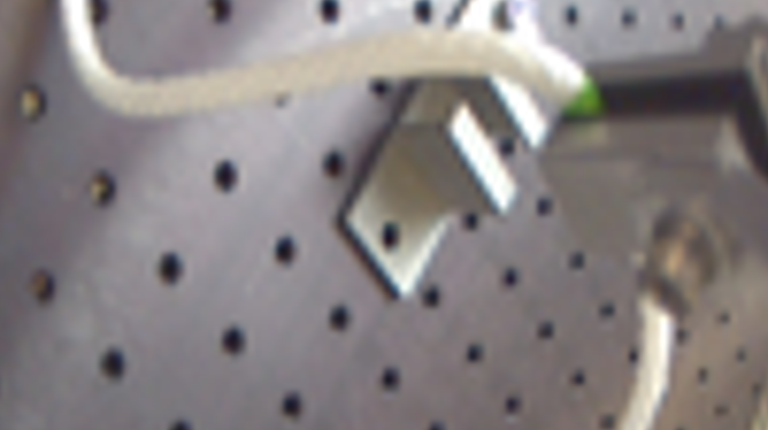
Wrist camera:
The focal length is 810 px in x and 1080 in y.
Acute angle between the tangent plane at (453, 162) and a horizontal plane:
86 degrees
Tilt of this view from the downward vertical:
35 degrees
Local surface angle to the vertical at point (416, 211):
89 degrees
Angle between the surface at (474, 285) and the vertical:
90 degrees
